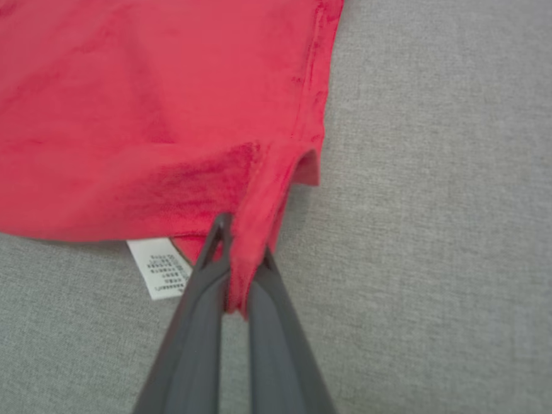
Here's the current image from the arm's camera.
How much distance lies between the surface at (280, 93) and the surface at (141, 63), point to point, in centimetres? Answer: roughly 10.7 cm
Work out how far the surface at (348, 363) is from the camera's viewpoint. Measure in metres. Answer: roughly 0.140 m
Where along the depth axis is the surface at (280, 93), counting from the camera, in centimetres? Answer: roughly 19.9 cm
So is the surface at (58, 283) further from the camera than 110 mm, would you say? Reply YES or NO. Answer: YES
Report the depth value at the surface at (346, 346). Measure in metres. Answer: roughly 0.142 m
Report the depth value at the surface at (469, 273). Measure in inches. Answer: roughly 6.0 in
